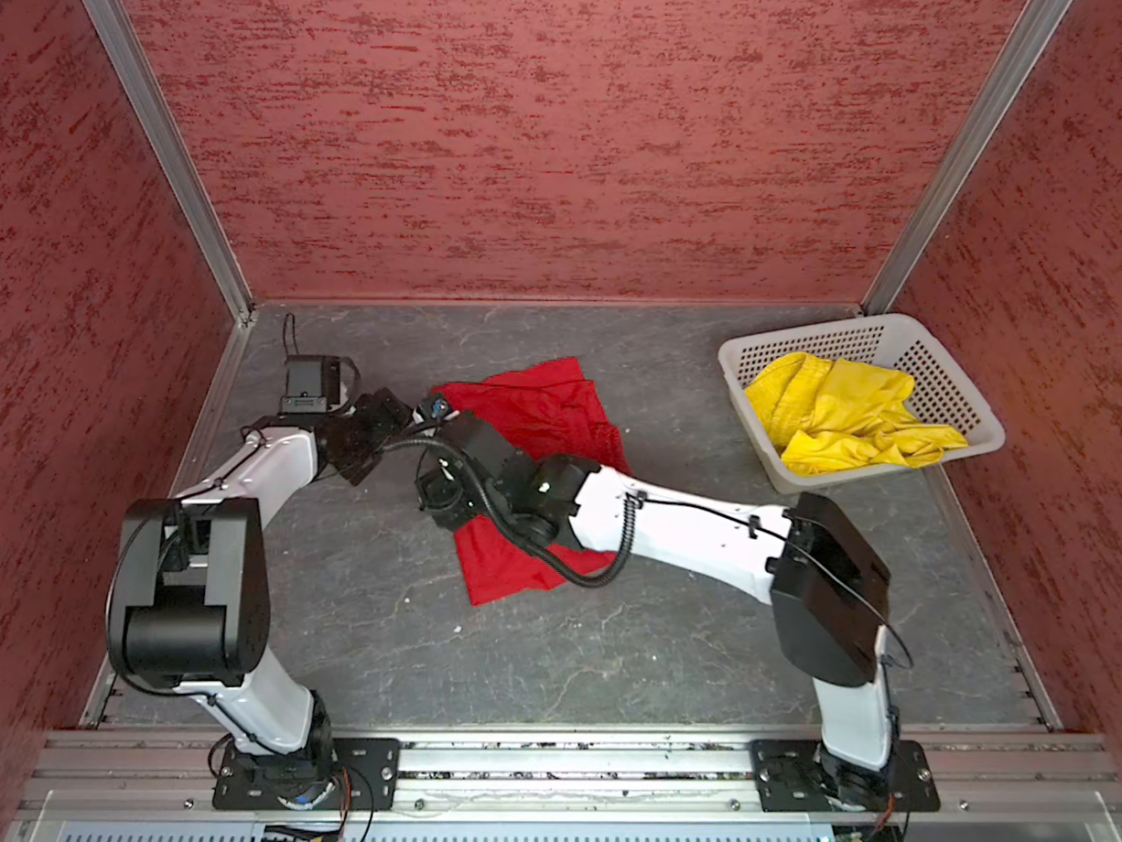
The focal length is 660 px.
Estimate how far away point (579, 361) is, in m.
1.151
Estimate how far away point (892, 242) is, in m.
1.172
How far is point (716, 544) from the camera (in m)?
0.516
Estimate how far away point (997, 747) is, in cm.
79.1
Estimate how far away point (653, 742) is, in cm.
78.9
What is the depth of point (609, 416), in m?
1.082
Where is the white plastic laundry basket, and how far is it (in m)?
(898, 345), 1.094 m
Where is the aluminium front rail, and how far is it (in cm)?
(1041, 779), 76.9 cm
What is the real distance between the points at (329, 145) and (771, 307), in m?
0.829
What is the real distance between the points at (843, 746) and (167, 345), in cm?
103.0
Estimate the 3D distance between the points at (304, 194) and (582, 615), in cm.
78.3
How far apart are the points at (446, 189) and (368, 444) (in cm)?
45.0
